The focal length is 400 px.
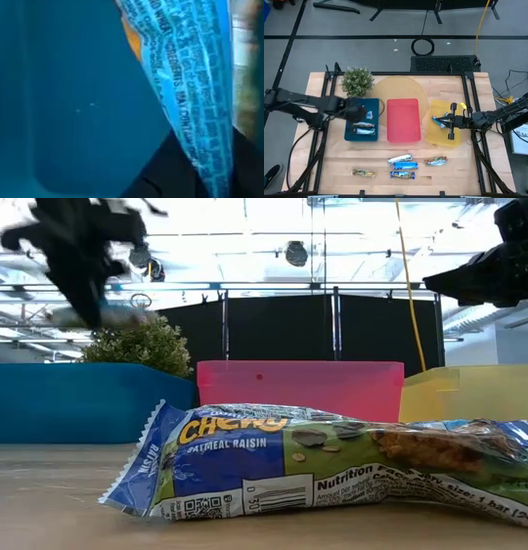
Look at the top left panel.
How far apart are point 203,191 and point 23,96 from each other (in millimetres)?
207

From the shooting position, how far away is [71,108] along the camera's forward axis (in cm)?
26.8

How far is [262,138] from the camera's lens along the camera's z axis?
8.85 inches

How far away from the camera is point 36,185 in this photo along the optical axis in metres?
0.281

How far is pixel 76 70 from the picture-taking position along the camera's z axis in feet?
0.860

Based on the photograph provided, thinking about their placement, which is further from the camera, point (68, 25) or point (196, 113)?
point (68, 25)

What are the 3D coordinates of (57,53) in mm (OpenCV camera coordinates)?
(-49, -31, 264)

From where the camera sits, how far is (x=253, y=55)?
8.60 inches

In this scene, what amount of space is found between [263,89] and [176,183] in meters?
0.165

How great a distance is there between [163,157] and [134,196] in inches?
0.72

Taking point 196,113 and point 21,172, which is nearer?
point 196,113

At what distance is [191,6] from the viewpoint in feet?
0.268

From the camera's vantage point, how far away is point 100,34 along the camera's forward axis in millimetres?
253

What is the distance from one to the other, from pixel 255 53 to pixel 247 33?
1.6 cm

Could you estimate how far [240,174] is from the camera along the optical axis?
0.077m

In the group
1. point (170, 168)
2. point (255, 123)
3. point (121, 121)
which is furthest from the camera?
point (121, 121)

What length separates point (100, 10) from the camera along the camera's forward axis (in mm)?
251

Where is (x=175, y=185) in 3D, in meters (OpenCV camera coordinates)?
(0.008, 0.016, 0.072)

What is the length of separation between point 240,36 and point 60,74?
0.404 feet

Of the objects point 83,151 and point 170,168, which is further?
point 83,151

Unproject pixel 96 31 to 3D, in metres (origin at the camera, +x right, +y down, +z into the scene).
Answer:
(-0.022, -0.044, 0.254)

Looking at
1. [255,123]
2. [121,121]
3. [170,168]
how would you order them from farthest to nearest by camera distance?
1. [121,121]
2. [255,123]
3. [170,168]

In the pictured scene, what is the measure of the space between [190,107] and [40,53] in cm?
20.0
